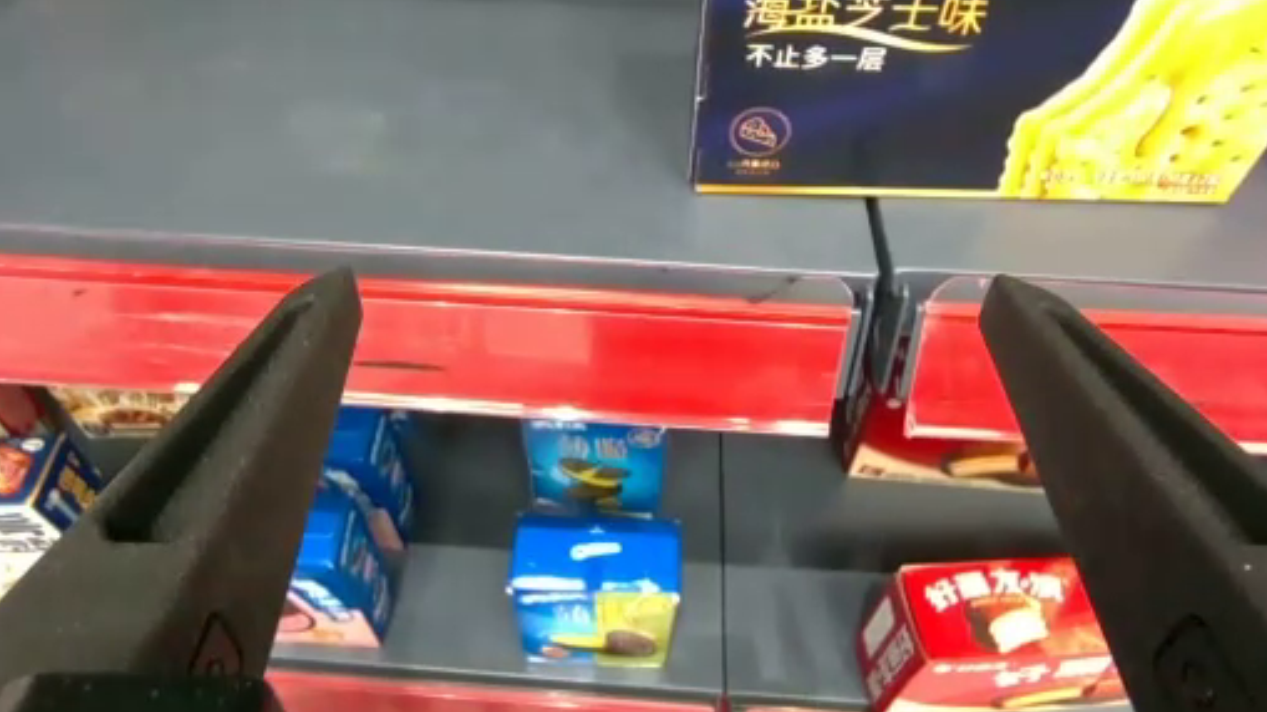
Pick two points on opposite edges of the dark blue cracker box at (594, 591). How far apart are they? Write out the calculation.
True span ≈ 9.8 cm
Opposite edges: (508, 589), (677, 594)
Span in the image = √((677 − 508)² + (594 − 589)²) = 169 px
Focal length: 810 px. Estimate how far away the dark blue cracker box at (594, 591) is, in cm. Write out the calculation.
Depth = focal length × true span ÷ span in the image = 810 × 9.8 ÷ 169 = 47.0 cm
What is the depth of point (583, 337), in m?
0.237
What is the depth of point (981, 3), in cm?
20.8
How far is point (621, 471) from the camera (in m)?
0.578
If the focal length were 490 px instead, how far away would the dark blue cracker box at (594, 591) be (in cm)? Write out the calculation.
Depth = focal length × true span ÷ span in the image = 490 × 9.8 ÷ 169 = 28.4 cm
